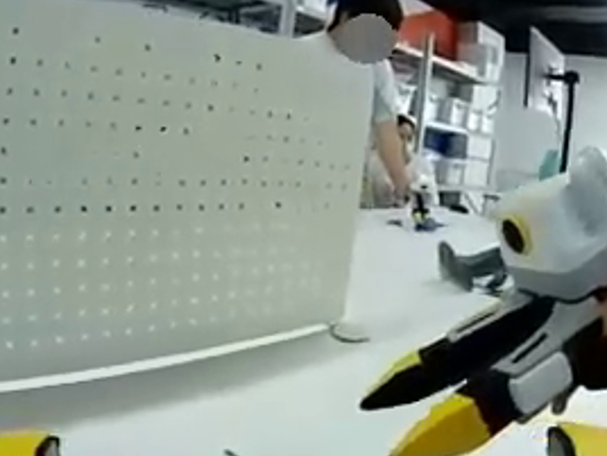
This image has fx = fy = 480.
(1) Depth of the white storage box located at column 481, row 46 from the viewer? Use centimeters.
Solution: 480
